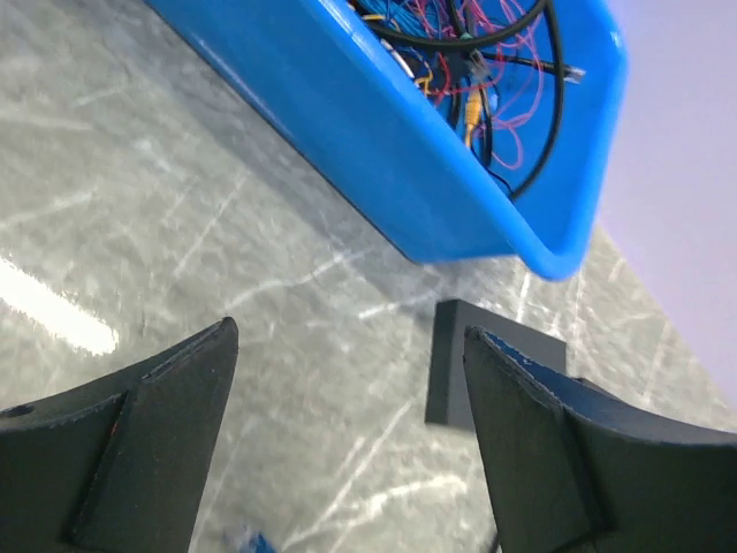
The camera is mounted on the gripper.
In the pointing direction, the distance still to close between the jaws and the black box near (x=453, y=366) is 0.09m.
